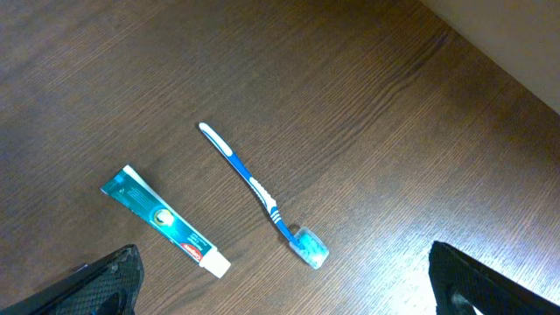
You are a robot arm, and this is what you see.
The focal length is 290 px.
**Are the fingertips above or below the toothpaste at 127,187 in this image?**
below

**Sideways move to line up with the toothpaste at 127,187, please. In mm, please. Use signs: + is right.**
-149

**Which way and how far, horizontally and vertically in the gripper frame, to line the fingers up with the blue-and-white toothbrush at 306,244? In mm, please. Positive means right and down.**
(+27, +119)

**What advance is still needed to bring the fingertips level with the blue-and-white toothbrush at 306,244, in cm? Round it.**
14

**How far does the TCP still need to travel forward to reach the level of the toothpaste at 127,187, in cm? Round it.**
17

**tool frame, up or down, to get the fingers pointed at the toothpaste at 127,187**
down

